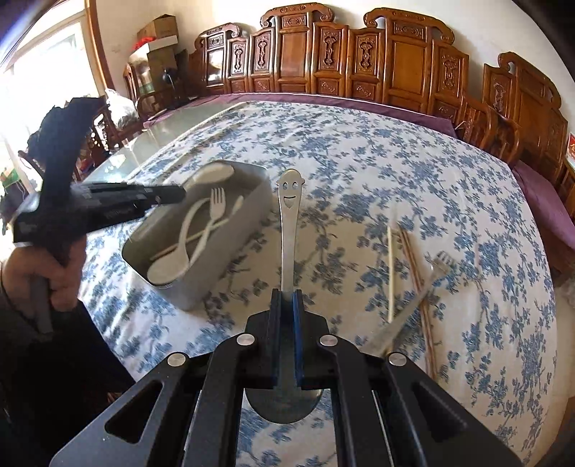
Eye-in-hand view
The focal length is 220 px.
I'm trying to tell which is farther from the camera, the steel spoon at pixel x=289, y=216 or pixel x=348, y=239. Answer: Pixel x=348, y=239.
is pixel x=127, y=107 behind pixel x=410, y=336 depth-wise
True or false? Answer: True.
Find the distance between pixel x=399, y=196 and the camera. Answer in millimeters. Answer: ~313 mm.
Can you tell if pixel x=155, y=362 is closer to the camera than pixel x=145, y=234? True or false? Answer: True.
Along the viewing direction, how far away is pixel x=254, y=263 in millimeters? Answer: ~260 mm.
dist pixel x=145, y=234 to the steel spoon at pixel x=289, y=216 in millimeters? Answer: ~224 mm.
